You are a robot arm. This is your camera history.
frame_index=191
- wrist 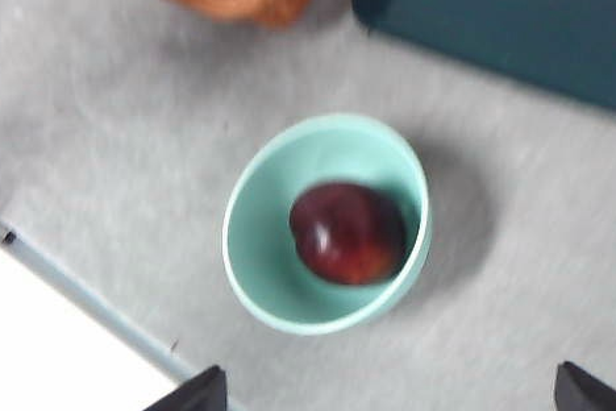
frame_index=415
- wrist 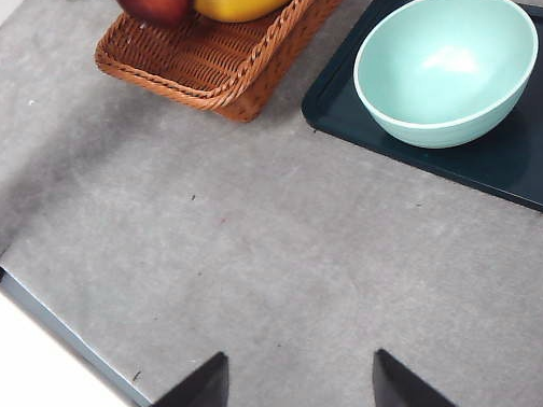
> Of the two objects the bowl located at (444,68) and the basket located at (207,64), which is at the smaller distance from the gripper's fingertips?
The bowl.
